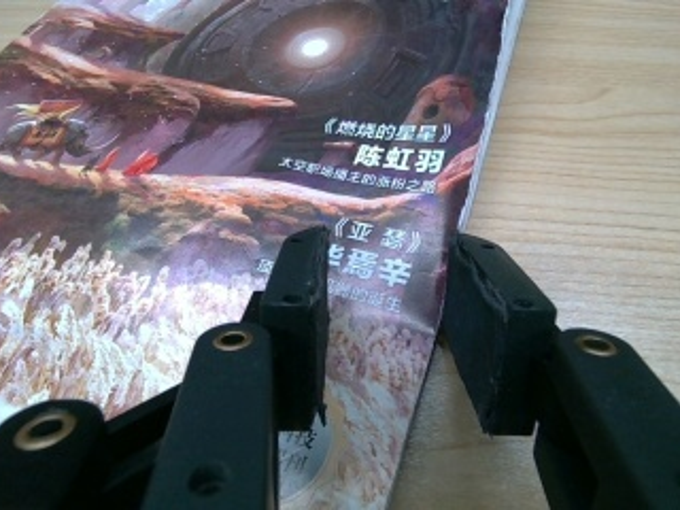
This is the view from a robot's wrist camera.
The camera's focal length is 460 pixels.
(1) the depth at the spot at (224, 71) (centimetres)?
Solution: 15.9
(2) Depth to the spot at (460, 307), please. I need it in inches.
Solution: 3.4
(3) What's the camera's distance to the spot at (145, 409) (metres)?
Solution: 0.067
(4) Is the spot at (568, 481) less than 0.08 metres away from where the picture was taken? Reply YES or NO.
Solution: YES
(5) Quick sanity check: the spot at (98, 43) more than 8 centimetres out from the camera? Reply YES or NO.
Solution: YES
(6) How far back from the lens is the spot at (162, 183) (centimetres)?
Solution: 12.6
